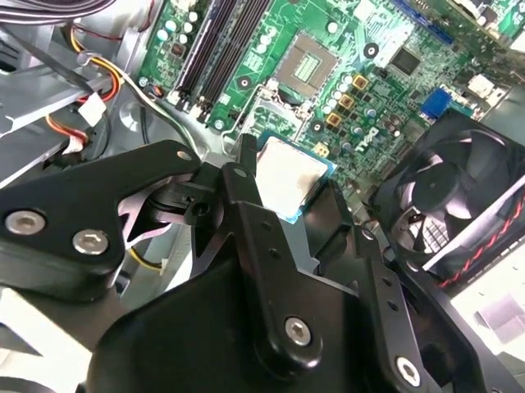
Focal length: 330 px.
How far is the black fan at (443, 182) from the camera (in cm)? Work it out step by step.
Real size ≈ 9.4 cm
Edge pixels: (389, 237), (495, 131)
Size in pixels = √((495 - 389)² + (237 - 131)²) = 150 px
Depth = focal length · real size / size in pixels = 330 · 9.4 / 150 = 20.7 cm
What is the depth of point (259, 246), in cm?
7.9
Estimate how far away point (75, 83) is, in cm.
20.8
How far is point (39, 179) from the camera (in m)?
0.072
